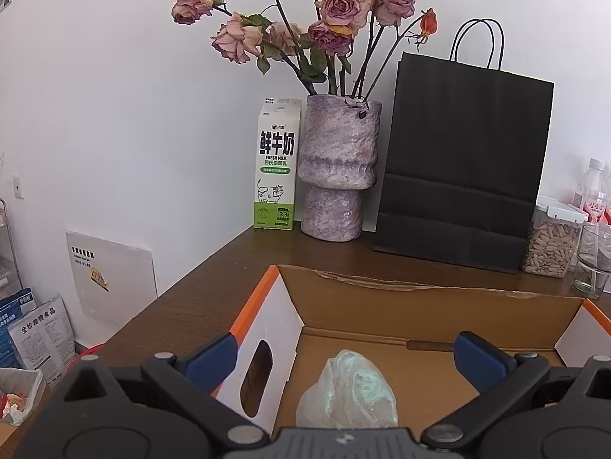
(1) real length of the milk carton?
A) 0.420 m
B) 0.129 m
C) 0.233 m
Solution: C
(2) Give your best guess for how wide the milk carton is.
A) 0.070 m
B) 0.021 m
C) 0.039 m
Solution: A
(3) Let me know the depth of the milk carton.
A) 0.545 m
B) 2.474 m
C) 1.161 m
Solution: A
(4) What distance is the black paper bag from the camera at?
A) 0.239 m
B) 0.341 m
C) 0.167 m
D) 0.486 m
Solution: D
